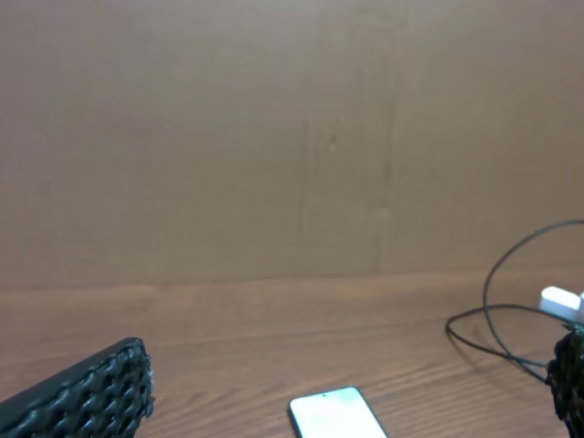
As viewed from the wrist camera, by how much is the phone above or below the gripper's line?
1) down 25.9 centimetres 2) up 25.9 centimetres
1
how far is the phone in front of gripper along the direction its pointing
1) 29.5 centimetres 2) 47.4 centimetres 3) 18.4 centimetres 4) 76.1 centimetres
3
Where does the phone sit laterally compared with the fingertips in centimeters?
Left 0.9 centimetres.
